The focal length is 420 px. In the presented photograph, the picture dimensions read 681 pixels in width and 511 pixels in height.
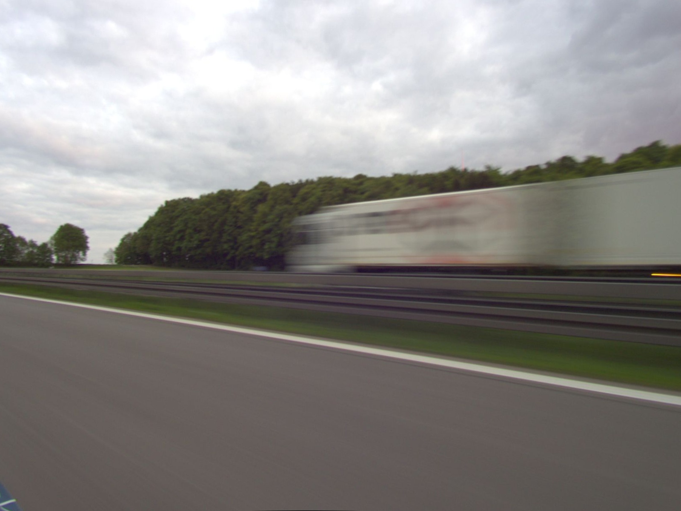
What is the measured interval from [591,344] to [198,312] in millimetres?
8842

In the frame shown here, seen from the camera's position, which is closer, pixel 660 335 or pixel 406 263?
pixel 660 335

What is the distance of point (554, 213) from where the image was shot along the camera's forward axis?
545 inches

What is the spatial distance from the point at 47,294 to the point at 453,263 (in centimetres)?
1770

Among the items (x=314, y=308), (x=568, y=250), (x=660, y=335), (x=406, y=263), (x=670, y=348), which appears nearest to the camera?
(x=660, y=335)

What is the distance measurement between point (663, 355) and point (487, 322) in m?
2.14

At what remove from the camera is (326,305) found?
8555 mm

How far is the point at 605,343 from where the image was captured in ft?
21.5

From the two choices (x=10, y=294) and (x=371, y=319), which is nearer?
(x=371, y=319)

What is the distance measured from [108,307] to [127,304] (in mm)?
561

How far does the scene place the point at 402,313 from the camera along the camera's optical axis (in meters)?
7.44

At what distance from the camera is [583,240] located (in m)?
13.4

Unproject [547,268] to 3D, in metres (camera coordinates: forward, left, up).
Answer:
(14.00, -6.55, -0.41)

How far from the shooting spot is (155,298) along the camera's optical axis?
1408cm

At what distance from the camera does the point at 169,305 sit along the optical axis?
41.5 feet

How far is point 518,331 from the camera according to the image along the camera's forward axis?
649 cm

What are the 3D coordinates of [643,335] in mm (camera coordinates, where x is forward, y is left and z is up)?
(5466, -3678, -945)

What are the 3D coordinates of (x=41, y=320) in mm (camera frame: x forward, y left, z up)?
(10406, 7702, -1613)

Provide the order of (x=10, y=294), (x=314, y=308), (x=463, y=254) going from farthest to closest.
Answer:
(x=10, y=294) > (x=463, y=254) > (x=314, y=308)

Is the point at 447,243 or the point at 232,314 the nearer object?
the point at 232,314

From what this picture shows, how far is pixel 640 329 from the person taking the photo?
18.1ft

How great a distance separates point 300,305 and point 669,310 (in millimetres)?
6186

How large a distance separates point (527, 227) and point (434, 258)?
330cm
